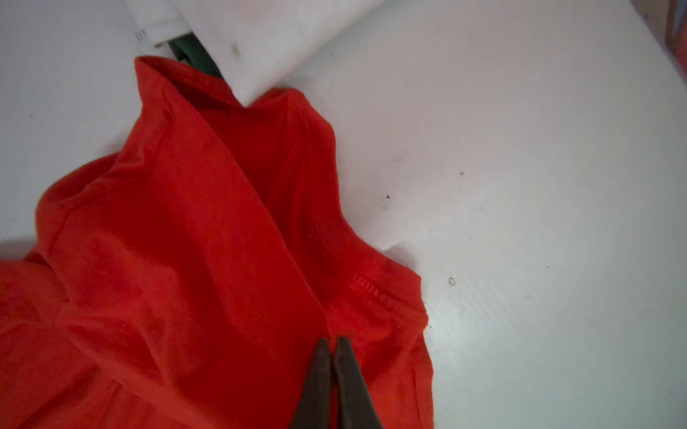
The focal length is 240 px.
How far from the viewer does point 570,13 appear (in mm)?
172

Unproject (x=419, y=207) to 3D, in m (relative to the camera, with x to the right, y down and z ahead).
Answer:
(0.064, -0.004, 0.175)

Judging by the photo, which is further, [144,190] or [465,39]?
[465,39]

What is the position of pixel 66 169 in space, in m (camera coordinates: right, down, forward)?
(-0.208, -0.032, 0.188)

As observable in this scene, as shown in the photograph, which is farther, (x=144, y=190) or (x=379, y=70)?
(x=379, y=70)

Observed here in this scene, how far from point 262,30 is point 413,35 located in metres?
0.11

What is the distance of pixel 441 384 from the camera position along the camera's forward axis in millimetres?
172

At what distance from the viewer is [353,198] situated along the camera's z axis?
6.97 inches

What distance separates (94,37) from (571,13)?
0.36 metres

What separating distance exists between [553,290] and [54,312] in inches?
13.98

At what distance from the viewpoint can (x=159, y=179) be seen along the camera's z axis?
5.97 inches

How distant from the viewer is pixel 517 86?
0.17m

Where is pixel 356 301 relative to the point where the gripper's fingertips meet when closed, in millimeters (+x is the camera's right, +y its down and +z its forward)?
(18, 6, 70)

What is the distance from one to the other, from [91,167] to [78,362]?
134 millimetres

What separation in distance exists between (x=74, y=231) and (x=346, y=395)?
179 mm

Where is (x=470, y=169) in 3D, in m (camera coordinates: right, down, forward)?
(0.100, -0.030, 0.173)

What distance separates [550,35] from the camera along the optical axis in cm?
17.2

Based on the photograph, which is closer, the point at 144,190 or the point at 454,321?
the point at 144,190

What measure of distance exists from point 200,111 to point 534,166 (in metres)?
0.24

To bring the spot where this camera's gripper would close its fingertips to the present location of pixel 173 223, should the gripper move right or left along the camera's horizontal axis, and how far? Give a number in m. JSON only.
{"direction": "left", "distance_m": 0.096}

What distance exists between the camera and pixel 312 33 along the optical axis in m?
0.15

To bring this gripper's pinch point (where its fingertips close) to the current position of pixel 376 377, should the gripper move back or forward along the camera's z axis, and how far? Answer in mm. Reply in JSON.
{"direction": "forward", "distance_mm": 63}

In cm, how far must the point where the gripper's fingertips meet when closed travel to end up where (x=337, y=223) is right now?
8.6

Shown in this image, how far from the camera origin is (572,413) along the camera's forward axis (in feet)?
0.55

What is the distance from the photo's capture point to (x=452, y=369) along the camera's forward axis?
0.565ft
